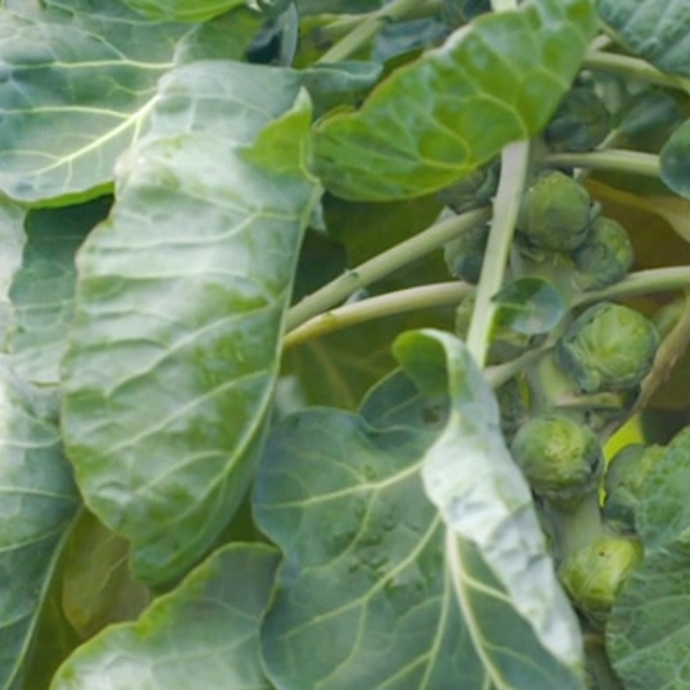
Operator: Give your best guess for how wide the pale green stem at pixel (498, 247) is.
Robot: approx. 0.8cm
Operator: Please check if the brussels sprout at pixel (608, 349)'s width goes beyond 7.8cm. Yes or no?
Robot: no
